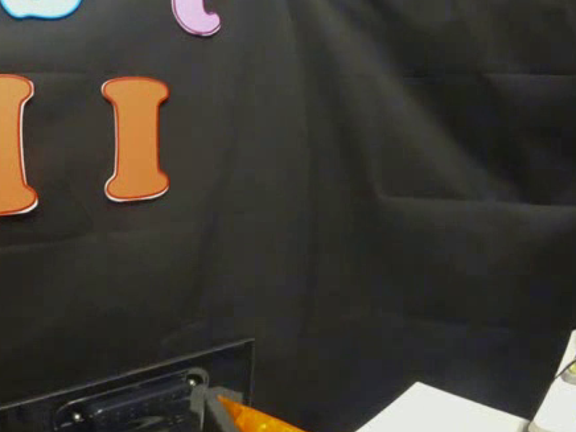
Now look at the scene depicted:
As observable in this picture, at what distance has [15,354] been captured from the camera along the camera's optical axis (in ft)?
2.499

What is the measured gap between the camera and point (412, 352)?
1.371 metres

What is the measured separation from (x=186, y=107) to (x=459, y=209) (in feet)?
3.035

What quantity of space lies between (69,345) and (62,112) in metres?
0.632

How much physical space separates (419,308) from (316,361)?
17.09 inches

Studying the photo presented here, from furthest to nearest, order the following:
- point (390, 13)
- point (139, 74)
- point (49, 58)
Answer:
1. point (390, 13)
2. point (139, 74)
3. point (49, 58)

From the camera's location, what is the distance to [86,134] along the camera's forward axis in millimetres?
866

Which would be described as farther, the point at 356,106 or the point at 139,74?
the point at 356,106

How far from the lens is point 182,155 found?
3.607 ft

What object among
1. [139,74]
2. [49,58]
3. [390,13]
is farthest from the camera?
[390,13]

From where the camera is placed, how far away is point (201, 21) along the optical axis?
1.143 metres

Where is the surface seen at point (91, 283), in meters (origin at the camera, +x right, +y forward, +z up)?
(-0.452, 0.909, -0.185)

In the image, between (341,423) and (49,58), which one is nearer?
(49,58)

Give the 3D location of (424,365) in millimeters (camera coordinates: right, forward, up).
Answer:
(535, 1352, -554)

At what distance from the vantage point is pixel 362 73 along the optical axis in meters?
1.427

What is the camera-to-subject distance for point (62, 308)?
2.796ft

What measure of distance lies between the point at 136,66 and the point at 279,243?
765 mm

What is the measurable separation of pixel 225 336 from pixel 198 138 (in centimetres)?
67.9

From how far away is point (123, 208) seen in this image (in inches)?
38.03

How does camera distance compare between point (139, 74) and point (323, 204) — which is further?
point (323, 204)

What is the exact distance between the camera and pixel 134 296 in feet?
3.303

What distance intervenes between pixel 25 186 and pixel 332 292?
1.072 m

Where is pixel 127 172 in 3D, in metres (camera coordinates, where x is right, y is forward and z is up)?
(-0.379, 0.962, 0.122)
